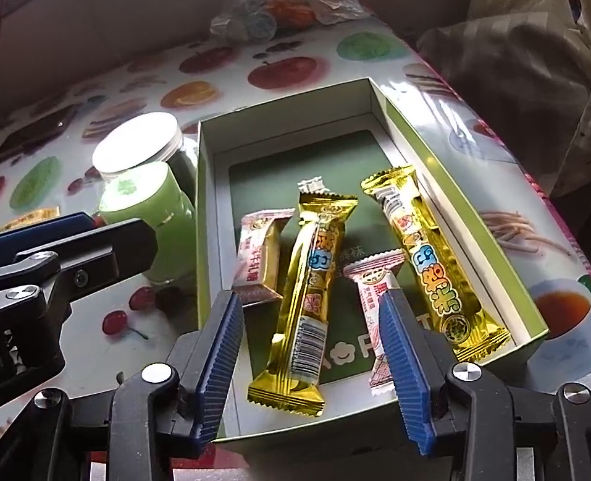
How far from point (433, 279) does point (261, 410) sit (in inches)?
4.17

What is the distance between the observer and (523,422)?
0.213ft

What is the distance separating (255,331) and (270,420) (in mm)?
51

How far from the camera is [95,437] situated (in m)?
0.067

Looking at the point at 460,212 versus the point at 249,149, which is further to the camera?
the point at 249,149

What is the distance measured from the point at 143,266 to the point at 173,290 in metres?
0.115

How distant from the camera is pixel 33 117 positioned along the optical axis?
54.1 cm

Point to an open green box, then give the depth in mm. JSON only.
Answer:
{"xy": [464, 206], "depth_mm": 190}

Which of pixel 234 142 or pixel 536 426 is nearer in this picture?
pixel 536 426

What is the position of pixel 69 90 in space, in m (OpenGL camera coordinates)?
(-0.423, 0.264, -0.574)

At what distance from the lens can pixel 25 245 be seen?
0.405ft

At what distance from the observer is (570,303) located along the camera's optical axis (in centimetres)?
16.7

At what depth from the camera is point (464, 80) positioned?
0.538m

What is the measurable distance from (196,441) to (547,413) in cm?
7.6

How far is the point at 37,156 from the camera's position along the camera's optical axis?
42.0cm

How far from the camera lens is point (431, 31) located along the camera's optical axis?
584 mm

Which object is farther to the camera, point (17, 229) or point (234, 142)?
point (234, 142)

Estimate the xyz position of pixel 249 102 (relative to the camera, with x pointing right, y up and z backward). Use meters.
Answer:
(-0.049, 0.143, -0.376)
